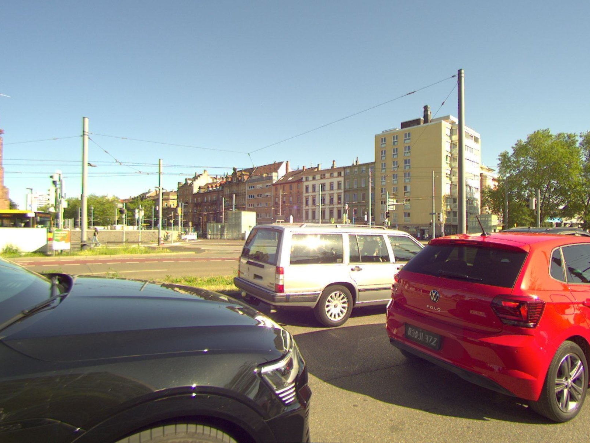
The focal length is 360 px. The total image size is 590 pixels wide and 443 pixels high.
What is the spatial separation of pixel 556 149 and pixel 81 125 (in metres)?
67.3

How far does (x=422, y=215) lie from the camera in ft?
241

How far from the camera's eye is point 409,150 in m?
75.7

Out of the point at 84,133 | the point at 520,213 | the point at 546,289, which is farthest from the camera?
the point at 520,213

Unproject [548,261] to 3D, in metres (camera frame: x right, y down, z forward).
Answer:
(2.15, 0.33, 3.02)

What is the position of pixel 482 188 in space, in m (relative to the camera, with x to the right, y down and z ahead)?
(36.86, -6.14, 70.50)

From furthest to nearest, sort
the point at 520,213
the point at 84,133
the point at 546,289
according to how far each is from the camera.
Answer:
the point at 520,213
the point at 84,133
the point at 546,289

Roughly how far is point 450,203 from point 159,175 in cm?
6081

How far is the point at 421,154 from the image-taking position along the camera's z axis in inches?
2903

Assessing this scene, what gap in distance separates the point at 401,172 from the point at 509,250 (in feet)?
255

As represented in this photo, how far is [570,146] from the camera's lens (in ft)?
196

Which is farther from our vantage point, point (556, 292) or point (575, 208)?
point (575, 208)

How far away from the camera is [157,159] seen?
31401 millimetres

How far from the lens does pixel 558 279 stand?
2.99m

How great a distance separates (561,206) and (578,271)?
85.5m

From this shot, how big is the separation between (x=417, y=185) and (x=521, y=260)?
247ft

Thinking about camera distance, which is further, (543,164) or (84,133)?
(543,164)

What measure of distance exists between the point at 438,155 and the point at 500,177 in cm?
1213

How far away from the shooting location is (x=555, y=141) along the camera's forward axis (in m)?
67.3

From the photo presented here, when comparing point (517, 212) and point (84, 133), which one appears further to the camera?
point (517, 212)

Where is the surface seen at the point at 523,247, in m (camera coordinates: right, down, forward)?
(1.95, 0.21, 3.05)

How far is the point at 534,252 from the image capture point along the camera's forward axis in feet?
9.92

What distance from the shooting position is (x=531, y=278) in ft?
9.42
